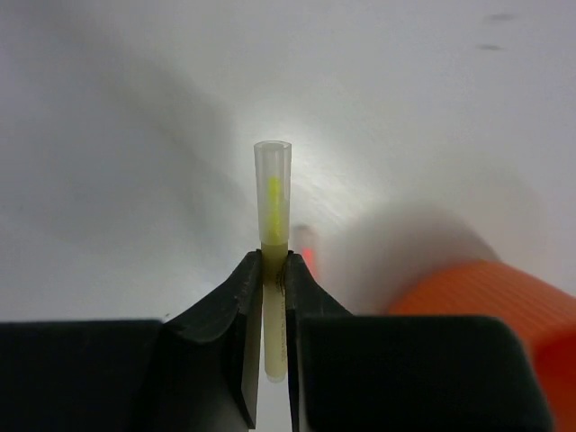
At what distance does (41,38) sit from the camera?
0.542 ft

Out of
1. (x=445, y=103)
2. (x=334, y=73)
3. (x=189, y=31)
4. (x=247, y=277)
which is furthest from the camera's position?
(x=445, y=103)

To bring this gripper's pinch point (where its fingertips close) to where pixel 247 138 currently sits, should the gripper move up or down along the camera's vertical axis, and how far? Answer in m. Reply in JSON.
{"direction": "up", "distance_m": 0.063}

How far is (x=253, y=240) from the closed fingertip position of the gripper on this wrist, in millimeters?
74

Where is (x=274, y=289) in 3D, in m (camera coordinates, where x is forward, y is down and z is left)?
(0.148, 0.031, 0.007)

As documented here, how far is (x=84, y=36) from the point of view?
0.554ft

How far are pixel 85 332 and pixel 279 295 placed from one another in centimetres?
12.0

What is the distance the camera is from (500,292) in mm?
202

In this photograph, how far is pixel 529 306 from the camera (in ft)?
0.61

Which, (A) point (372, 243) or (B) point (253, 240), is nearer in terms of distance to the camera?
(B) point (253, 240)

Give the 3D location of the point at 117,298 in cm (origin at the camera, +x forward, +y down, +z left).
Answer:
(21.2, 4.9, 10.5)

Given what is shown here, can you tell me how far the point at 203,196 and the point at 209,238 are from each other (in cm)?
2.6

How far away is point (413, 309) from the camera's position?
0.23m

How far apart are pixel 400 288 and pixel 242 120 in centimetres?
16.2

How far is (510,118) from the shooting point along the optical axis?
23.8cm

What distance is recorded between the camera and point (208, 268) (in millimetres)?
220

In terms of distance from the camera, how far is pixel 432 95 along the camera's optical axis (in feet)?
0.72

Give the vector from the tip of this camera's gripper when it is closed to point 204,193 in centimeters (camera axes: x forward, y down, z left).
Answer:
(5.6, -3.2, 4.4)

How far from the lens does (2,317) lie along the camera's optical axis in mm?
199

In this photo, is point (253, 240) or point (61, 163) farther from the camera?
point (253, 240)

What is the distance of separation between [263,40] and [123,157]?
0.10m

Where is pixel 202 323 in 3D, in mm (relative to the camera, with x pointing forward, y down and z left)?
(76, 23, 19)

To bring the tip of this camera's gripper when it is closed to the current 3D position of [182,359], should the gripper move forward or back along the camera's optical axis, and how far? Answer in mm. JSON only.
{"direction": "back", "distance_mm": 108}

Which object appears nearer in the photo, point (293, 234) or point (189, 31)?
point (189, 31)

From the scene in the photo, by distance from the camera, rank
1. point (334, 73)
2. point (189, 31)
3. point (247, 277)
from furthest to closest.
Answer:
1. point (334, 73)
2. point (189, 31)
3. point (247, 277)

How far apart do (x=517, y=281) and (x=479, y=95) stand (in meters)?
0.12

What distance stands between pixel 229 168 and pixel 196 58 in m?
0.06
